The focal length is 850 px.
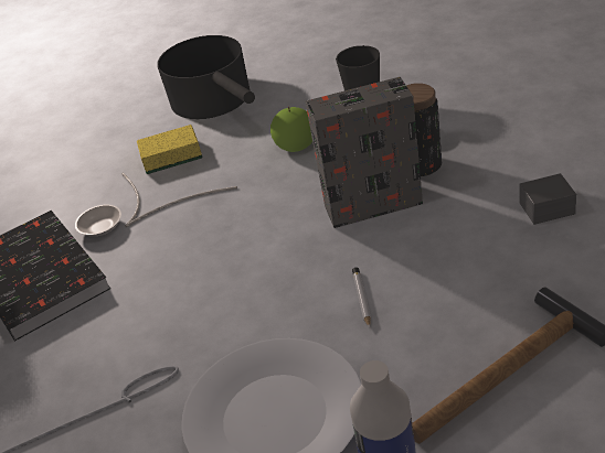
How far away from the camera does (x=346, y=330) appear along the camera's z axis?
1188 millimetres

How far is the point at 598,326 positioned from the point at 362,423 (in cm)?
37.6

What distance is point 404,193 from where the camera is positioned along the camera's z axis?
1.351 meters

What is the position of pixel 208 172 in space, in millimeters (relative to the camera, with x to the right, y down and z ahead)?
(-170, -98, 1541)

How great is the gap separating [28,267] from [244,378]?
0.451m

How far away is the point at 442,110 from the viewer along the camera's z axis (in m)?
1.574

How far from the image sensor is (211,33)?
6.473ft

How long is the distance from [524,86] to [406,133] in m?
0.424

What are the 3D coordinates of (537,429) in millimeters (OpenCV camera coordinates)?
(282, 244, 1013)

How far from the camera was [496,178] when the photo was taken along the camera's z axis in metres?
1.396

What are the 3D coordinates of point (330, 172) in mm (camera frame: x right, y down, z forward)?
(43, -82, 1295)

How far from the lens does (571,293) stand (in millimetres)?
1172

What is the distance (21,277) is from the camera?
135.5 cm

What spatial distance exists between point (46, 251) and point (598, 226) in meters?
0.871

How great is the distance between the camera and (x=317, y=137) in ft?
4.111

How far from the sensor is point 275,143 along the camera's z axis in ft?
5.039
